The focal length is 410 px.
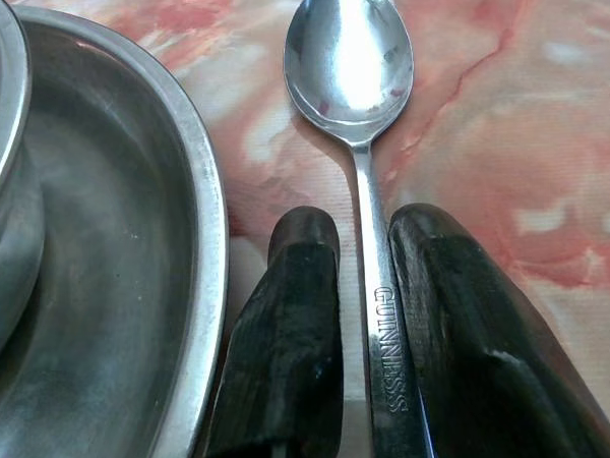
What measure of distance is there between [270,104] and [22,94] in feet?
0.249

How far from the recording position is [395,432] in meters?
0.080

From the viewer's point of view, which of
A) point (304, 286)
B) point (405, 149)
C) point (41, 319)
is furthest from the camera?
point (405, 149)

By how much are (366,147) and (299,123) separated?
0.023 metres

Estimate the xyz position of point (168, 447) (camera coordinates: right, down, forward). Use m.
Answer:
(-0.021, 0.033, 0.062)

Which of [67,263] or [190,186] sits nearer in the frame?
[190,186]

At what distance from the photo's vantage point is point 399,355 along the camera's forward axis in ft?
0.285

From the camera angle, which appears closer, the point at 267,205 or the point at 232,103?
the point at 267,205

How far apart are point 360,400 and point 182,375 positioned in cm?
4.2

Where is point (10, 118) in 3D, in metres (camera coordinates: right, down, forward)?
(-0.050, -0.019, 0.068)

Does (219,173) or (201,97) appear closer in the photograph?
(219,173)

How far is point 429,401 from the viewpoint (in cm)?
7.1

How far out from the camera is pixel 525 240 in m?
0.106

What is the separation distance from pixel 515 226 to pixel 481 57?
0.219 ft

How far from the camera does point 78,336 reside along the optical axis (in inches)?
3.94

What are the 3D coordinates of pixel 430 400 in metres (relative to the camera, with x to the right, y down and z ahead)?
(0.021, 0.029, 0.071)

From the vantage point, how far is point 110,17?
0.569ft

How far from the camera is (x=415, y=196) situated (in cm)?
11.3

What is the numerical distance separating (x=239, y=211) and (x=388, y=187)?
0.044 metres

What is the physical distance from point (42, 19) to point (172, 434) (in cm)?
11.9

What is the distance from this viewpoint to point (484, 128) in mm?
123

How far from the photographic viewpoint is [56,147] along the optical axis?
128mm

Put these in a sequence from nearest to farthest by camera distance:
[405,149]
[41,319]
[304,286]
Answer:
[304,286] < [41,319] < [405,149]
